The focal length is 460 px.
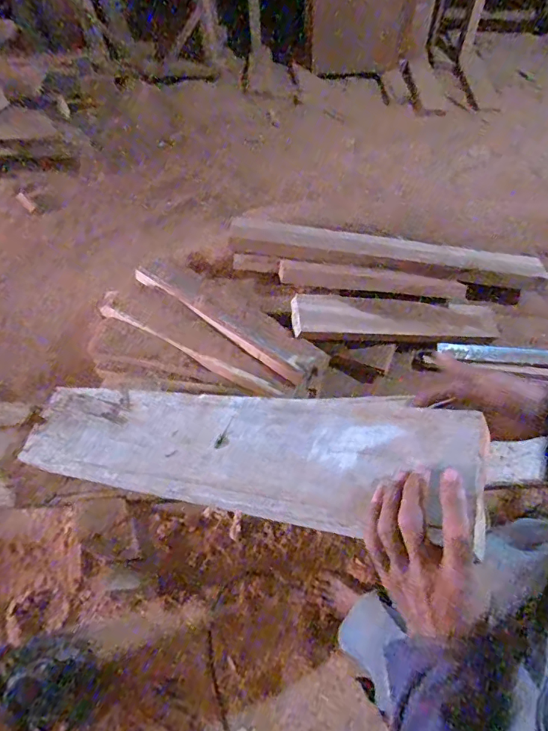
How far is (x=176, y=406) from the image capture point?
568 millimetres

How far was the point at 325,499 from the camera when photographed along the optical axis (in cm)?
41.2

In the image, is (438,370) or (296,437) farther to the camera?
(438,370)

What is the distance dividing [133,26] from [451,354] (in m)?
1.690

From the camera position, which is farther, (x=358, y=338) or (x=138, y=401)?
(x=358, y=338)

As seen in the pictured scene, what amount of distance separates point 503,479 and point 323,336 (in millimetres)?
657

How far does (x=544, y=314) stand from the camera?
148.5 centimetres

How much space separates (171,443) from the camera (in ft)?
1.773

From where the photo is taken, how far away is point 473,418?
0.383 metres

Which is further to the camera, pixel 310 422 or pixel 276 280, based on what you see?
pixel 276 280

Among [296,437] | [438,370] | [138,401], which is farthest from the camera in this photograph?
[438,370]

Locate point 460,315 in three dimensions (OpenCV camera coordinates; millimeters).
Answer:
(596, -157, 1418)

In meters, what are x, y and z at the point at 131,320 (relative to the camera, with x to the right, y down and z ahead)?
(-0.412, -0.132, 1.354)

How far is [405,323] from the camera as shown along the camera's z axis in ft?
4.347

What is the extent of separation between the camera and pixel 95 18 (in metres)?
1.725

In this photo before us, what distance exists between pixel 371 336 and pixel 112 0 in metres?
1.614

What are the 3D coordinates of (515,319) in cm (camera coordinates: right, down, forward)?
(81.2, -15.3, 148.2)

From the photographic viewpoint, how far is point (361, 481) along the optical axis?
1.330 feet

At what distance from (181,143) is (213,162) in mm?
134

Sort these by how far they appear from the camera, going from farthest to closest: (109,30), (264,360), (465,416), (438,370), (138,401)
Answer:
1. (109,30)
2. (438,370)
3. (264,360)
4. (138,401)
5. (465,416)

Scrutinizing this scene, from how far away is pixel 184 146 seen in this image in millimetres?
1687

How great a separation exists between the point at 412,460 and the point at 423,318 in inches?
42.11

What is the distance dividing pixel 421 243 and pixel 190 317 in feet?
2.479
